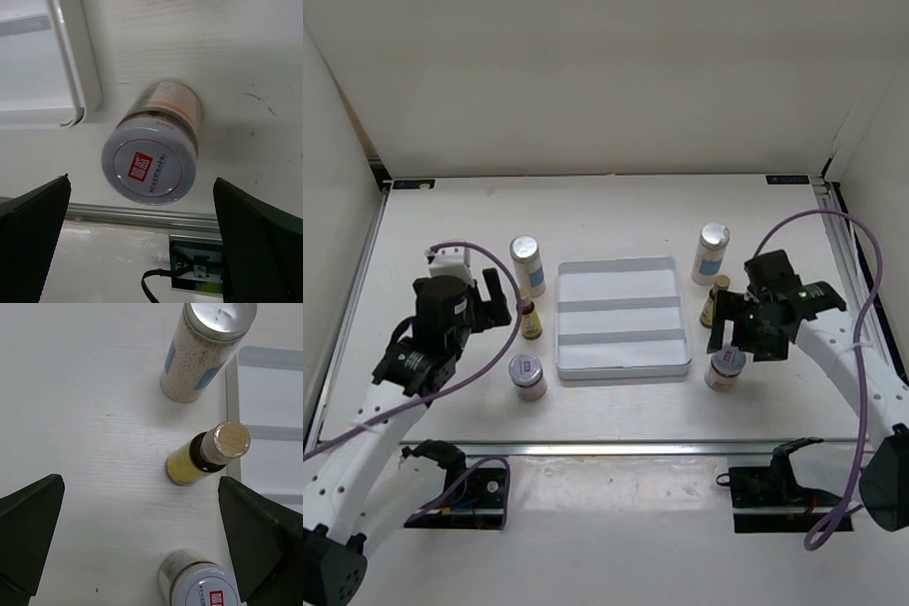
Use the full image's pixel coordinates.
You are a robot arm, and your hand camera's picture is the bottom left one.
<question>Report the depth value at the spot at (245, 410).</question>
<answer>Roughly 364 millimeters from the viewpoint.</answer>
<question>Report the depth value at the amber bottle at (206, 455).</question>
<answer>Roughly 214 millimeters from the viewpoint.</answer>
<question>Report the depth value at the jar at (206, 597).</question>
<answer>Roughly 228 millimeters from the viewpoint.</answer>
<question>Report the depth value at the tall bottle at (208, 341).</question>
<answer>Roughly 230 millimeters from the viewpoint.</answer>
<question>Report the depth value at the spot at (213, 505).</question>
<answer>Roughly 340 millimeters from the viewpoint.</answer>
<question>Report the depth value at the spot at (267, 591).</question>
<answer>Roughly 88 millimeters from the viewpoint.</answer>
